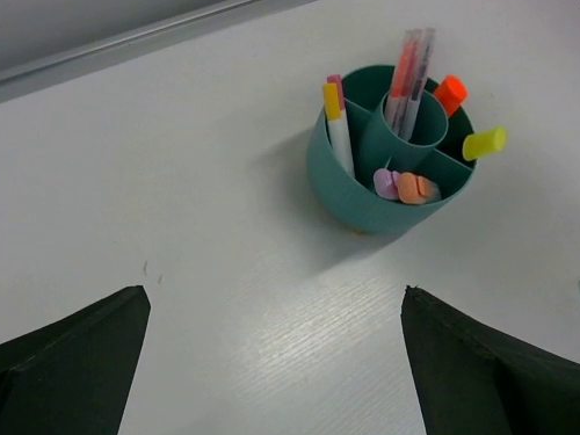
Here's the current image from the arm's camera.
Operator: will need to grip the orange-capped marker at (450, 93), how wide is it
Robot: 1.0 in
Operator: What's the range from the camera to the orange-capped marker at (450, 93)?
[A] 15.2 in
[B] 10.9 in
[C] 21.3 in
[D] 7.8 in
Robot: [A]
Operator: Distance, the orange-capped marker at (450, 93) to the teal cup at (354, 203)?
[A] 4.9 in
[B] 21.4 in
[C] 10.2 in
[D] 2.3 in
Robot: [A]
